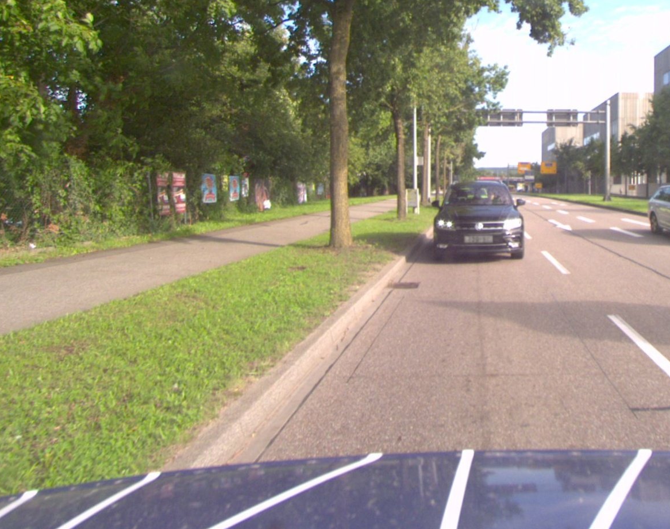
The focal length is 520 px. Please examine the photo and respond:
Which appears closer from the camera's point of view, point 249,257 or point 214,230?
point 249,257

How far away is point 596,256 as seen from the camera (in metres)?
10.6

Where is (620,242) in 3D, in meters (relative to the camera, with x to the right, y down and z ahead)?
(7.60, -0.49, 12.61)

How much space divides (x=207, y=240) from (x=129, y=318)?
26.8ft

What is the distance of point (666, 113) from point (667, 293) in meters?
54.2

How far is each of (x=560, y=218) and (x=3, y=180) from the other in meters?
18.7

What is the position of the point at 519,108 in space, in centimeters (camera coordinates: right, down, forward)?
(1272, -1064, 3337)

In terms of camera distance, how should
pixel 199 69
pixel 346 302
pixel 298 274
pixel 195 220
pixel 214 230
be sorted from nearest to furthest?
1. pixel 346 302
2. pixel 298 274
3. pixel 199 69
4. pixel 214 230
5. pixel 195 220

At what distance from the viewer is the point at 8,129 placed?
1035 centimetres

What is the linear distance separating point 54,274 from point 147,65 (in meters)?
6.10

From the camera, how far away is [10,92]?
9655 millimetres

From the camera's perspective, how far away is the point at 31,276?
10033mm

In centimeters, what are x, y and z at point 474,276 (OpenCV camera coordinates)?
(258, 25, 935)

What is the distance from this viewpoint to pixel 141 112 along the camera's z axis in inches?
709

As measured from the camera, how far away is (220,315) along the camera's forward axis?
721 cm

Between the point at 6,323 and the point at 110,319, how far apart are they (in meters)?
1.06

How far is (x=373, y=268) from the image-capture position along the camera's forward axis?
977 centimetres

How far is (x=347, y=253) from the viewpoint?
1151cm

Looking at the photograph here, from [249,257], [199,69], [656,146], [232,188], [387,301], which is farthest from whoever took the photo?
[656,146]

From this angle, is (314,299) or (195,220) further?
(195,220)

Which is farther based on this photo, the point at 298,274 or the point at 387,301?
the point at 298,274

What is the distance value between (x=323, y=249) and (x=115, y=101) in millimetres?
6065

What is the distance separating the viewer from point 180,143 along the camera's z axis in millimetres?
18328
